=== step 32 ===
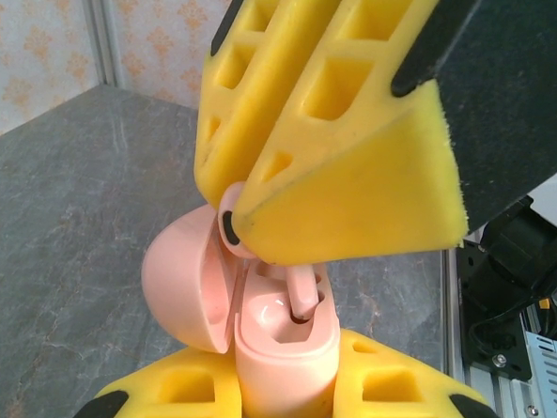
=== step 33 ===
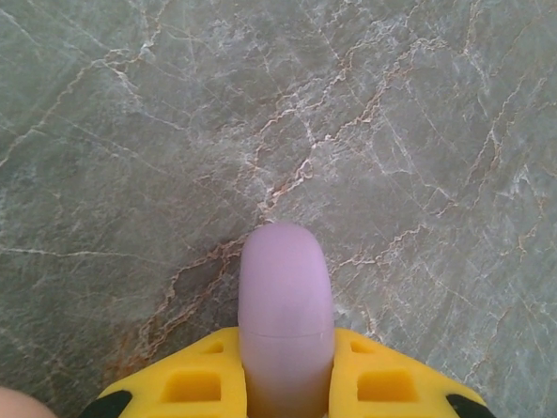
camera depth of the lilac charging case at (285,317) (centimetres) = 6.9
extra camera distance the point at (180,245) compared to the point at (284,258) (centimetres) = 3.1
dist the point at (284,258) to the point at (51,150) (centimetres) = 6.7
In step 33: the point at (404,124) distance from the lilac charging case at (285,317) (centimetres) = 11.9
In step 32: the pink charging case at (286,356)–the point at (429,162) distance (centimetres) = 3.8
